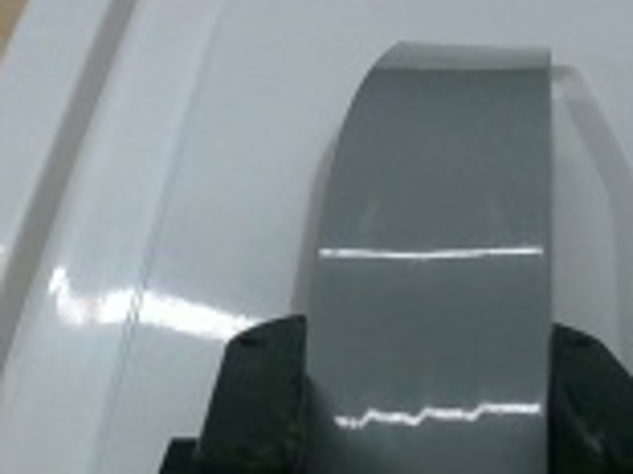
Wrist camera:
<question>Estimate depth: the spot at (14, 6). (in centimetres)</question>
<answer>I'd estimate 27.5 cm.</answer>
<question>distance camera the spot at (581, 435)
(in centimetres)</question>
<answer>Somewhere near 7.1 cm.</answer>
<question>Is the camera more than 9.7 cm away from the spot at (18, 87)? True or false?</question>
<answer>true</answer>
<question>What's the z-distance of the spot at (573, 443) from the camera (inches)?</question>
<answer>I'd say 2.8 in.</answer>
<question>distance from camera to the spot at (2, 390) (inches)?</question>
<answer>4.9 in.</answer>
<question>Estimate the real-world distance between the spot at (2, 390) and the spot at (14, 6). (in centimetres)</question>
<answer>They're about 18.2 cm apart.</answer>
